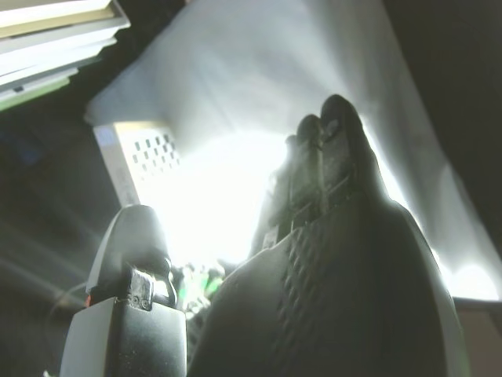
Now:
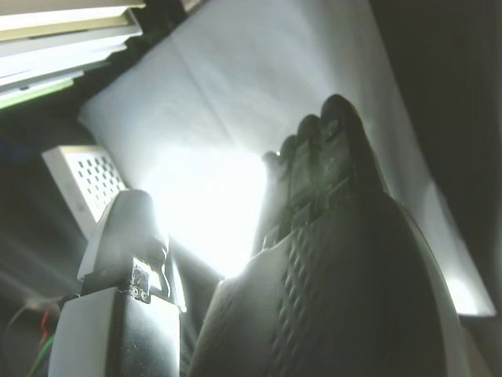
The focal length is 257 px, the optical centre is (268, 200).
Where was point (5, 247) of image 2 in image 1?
[27, 245]
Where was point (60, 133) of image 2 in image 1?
[69, 132]
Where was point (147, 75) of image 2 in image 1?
[145, 68]
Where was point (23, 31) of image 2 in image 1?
[5, 30]
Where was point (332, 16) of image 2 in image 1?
out of view
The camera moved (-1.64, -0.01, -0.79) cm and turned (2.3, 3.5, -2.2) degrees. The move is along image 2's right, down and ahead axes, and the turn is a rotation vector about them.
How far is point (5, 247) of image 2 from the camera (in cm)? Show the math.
In image 1: (27, 245)
Lens distortion: too large to triangulate
Estimated depth ≈ 56.8 cm
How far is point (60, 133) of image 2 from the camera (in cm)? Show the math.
In image 1: (69, 132)
Lens distortion: small
Without the rotation = (69, 132) rotated by (-2.3, -3.5, 2.2) degrees = (48, 132)
Parallax in x = 48 - 60 = -12 px
Pixels from centre = 48 - 268 = -220 px
Depth = (focal length · move right - pixels from centre · move ahead) / parallax = (257 · (-1.64) - (-220) · (-0.79)) / (-12) = (-421.48 - 173.8) / (-12) = -595.28 / (-12) = 49.6 cm
